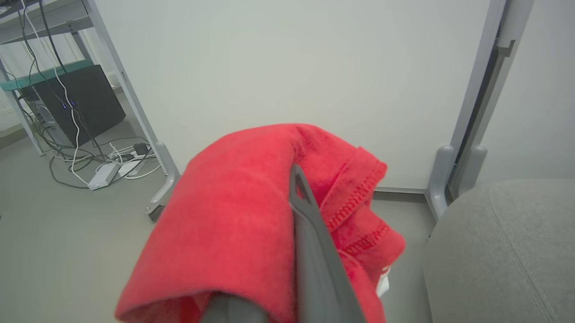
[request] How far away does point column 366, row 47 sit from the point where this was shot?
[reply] Looking through the camera, point column 366, row 47 is about 505 millimeters away.
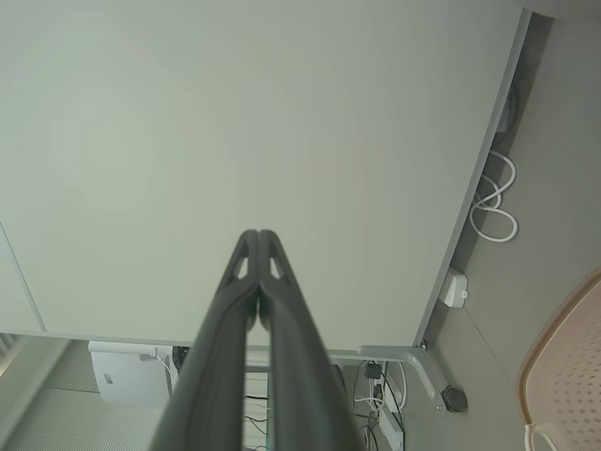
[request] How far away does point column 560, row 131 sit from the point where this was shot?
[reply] Looking through the camera, point column 560, row 131 is about 598 millimeters away.
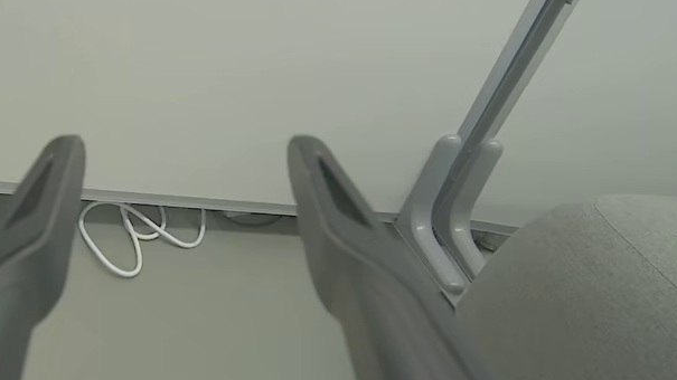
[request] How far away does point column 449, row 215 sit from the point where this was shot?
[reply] Looking through the camera, point column 449, row 215 is about 1010 millimeters away.
